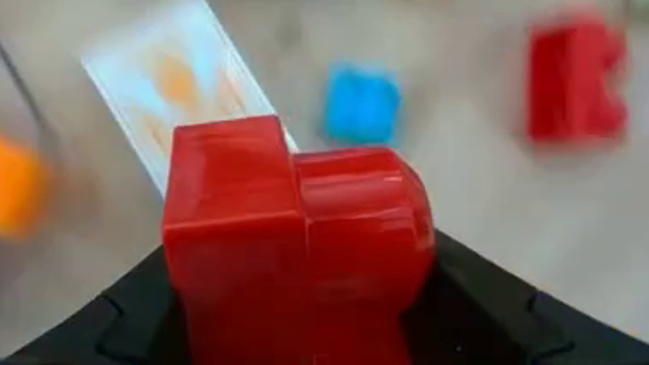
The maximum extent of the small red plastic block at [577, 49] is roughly 62 millimetres.
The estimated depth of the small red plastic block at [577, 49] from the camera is 262 millimetres.
